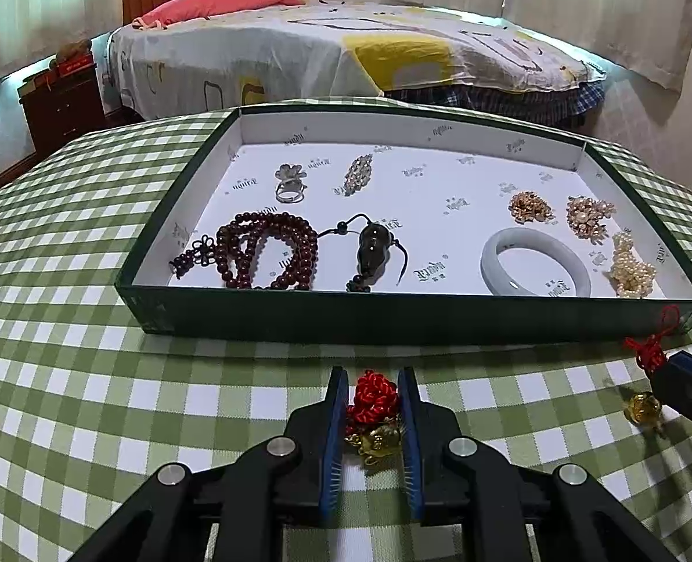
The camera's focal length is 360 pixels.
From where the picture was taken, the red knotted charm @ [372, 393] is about 11cm away.
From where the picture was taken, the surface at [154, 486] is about 6cm away.
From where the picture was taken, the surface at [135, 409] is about 13cm away.
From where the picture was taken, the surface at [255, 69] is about 53cm away.
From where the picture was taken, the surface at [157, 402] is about 13cm away.
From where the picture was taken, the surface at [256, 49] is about 51cm away.
